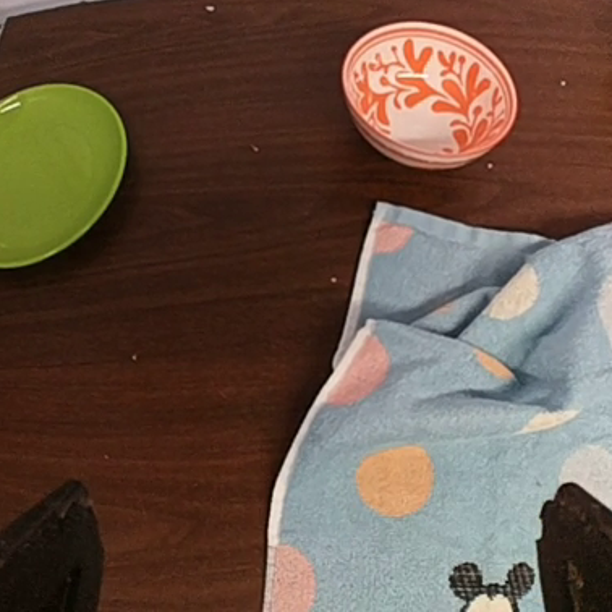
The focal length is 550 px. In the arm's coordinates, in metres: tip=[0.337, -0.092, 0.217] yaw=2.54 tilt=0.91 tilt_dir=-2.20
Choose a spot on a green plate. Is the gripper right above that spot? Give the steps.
Green plate: pixel (33, 174)
Where the gripper would land: (309, 510)
Error right in the image ≈ -0.203 m
Error up in the image ≈ 0.212 m
Image right, in the arm's axes = (cos(yaw), sin(yaw)) = (cos(2.54), sin(2.54)) = (-0.824, 0.566)
Image up, in the arm's axes = (-sin(yaw), cos(yaw)) = (-0.566, -0.824)
Move = error right × image right + error up × image up = -0.203 × (-0.824, 0.566) + 0.212 × (-0.566, -0.824) = (0.047, -0.290) m
New position = tip + move = (0.337, -0.092) + (0.047, -0.290) = (0.384, -0.382) m
Length of the move = √(0.047² + (-0.290)²) = 0.294 m
Lined up (within 0.02 m)? 0.294 ≥ 0.02, so no
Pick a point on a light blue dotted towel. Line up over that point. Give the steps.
Light blue dotted towel: pixel (507, 361)
Where the gripper would land: (309, 510)
Error right in the image ≈ 0.114 m
Error up in the image ≈ 0.081 m
Image right, in the arm's axes = (cos(yaw), sin(yaw)) = (cos(2.54), sin(2.54)) = (-0.824, 0.566)
Image up, in the arm's axes = (-sin(yaw), cos(yaw)) = (-0.566, -0.824)
Move = error right × image right + error up × image up = 0.114 × (-0.824, 0.566) + 0.081 × (-0.566, -0.824) = (-0.140, -0.002) m
New position = tip + move = (0.337, -0.092) + (-0.140, -0.002) = (0.197, -0.094) m
Length of the move = √((-0.140)² + (-0.002)²) = 0.140 m
Already lined up (within 0.02 m)? 0.140 ≥ 0.02, so no
